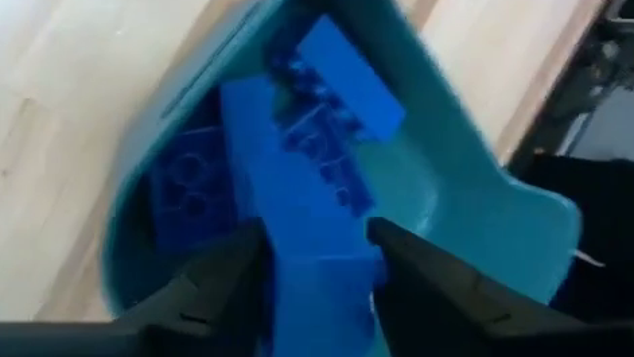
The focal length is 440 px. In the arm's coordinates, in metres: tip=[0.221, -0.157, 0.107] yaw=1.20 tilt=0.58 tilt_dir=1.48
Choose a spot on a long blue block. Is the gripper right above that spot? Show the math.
Long blue block: at (306, 225)
Where the gripper would land: (206, 184)
Error right in the image: about -0.010 m (as if seen from straight overhead; perspective puts the point's pixel right of the landing spot)
Error up in the image: about 0.009 m (as if seen from straight overhead; perspective puts the point's pixel below the landing spot)
Image right, in the arm's axes = (cos(yaw), sin(yaw)) = (cos(1.20), sin(1.20)) = (0.362, 0.932)
Image up, in the arm's axes = (-sin(yaw), cos(yaw)) = (-0.932, 0.362)
Move = error right * image right + error up * image up = -0.010 * (0.362, 0.932) + 0.009 * (-0.932, 0.362) = (-0.012, -0.006) m
New position = tip + move = (0.221, -0.157) + (-0.012, -0.006) = (0.209, -0.163) m
Distance to move = sqrt((-0.012)^2 + (-0.006)^2) = 0.013 m
Lined up (within 0.02 m)? 0.013 < 0.02, so yes
